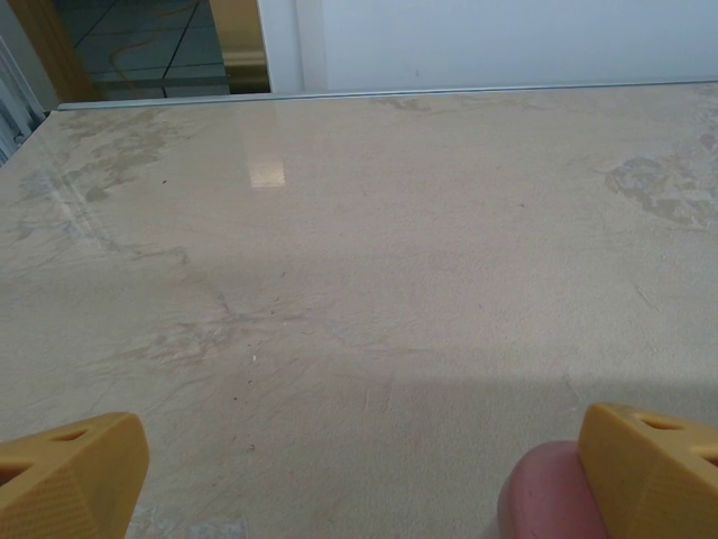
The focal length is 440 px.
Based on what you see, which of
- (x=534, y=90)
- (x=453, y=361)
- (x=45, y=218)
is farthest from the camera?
(x=534, y=90)

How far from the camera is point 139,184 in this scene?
31.6cm

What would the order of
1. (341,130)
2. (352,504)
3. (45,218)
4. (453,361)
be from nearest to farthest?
(352,504)
(453,361)
(45,218)
(341,130)

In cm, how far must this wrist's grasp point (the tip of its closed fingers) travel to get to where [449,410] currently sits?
11.0

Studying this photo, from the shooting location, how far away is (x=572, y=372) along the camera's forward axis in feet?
0.66

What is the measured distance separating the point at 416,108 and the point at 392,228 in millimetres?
161

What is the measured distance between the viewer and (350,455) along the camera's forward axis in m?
0.18

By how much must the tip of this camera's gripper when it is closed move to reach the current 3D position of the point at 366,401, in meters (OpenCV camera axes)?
(0.004, 0.026, 0.102)

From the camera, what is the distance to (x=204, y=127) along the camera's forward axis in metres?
0.37

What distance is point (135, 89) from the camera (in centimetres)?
199.9

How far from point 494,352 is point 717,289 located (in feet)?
0.44

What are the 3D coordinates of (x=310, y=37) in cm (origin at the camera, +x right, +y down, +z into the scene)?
(-4.6, -23.7, 45.0)

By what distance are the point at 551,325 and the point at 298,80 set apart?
38.8 centimetres

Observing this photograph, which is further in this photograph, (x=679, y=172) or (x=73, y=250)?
(x=679, y=172)

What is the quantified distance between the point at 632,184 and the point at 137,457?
1.086 feet

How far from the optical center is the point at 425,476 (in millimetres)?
173

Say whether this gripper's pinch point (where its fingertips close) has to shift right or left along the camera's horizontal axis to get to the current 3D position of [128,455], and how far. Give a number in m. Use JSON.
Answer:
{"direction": "left", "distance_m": 0.047}

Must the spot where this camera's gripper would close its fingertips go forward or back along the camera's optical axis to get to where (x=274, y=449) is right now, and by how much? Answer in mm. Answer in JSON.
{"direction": "forward", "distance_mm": 88}

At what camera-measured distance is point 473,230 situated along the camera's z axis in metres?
0.27

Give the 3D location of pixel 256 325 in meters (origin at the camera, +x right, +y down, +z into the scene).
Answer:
(-0.051, 0.030, 0.226)

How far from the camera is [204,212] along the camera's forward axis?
29.2 centimetres

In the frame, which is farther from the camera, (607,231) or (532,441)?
(607,231)

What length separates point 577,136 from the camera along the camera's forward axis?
0.34 meters

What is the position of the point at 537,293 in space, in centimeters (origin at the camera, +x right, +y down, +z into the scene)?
(9.9, 1.5, 23.5)

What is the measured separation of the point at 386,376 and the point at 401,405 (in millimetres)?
16

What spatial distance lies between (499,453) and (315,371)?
3.43 inches

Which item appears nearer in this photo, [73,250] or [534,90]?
[73,250]
